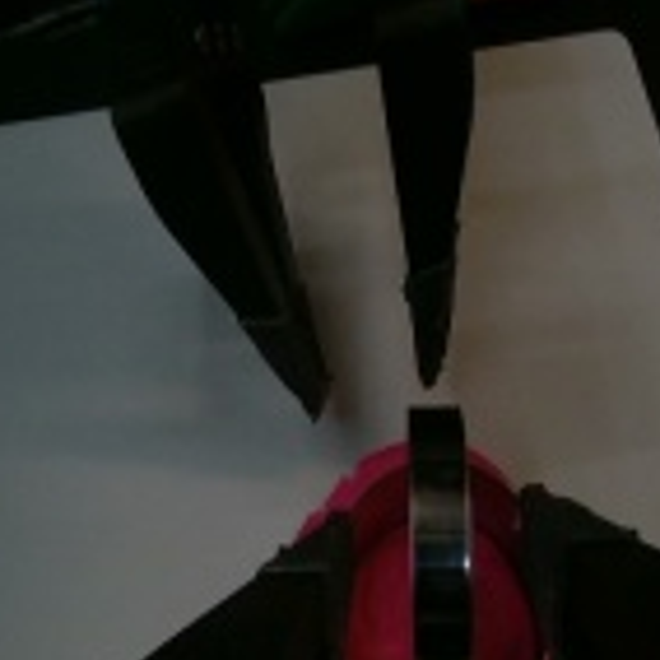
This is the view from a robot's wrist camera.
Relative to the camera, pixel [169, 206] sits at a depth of 18.2 centimeters.
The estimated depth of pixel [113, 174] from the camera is 29.4 centimeters.
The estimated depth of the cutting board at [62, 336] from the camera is 26.7 centimeters.
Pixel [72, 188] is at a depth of 29.3 centimeters.
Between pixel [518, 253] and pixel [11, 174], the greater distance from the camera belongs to pixel [11, 174].
